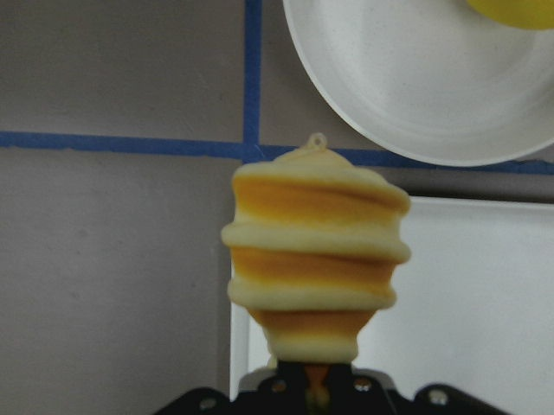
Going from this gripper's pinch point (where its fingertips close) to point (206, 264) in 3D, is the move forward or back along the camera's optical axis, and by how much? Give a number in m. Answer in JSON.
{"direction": "forward", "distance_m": 0.109}

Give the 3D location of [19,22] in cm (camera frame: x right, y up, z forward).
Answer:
(-15.4, 11.1, 23.7)

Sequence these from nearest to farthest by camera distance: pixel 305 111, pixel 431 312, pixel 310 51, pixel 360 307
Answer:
1. pixel 360 307
2. pixel 310 51
3. pixel 305 111
4. pixel 431 312

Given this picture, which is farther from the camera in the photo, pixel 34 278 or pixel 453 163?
pixel 34 278

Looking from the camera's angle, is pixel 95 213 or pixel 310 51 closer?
pixel 310 51

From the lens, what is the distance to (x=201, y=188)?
0.26 meters

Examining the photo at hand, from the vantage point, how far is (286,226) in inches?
4.87

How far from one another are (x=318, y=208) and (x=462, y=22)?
0.17 meters

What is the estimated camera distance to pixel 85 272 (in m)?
0.27

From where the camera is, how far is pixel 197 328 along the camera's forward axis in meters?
0.28

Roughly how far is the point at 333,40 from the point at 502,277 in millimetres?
183

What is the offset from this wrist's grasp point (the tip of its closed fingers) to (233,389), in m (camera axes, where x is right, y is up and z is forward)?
(-0.044, -0.070, 0.122)

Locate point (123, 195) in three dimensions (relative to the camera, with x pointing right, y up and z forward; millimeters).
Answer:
(-100, 8, 260)

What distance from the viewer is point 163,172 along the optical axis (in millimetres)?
256

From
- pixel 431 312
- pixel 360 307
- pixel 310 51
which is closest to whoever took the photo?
pixel 360 307

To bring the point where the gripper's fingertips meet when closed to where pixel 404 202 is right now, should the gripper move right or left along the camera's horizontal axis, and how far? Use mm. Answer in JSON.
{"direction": "right", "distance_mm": 31}

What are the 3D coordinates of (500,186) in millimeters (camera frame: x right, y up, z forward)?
(138, 13, 250)

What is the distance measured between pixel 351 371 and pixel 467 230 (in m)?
0.17

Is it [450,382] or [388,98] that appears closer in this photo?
[388,98]

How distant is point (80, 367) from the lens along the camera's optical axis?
0.29 meters

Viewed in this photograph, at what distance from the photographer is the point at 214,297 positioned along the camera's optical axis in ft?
0.90

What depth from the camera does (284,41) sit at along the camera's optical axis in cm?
23.6

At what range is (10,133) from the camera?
253 mm

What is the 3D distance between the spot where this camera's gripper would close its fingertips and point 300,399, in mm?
52

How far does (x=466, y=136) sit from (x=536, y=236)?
84 millimetres

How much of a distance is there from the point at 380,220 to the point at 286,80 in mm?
138

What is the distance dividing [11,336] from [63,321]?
0.139ft
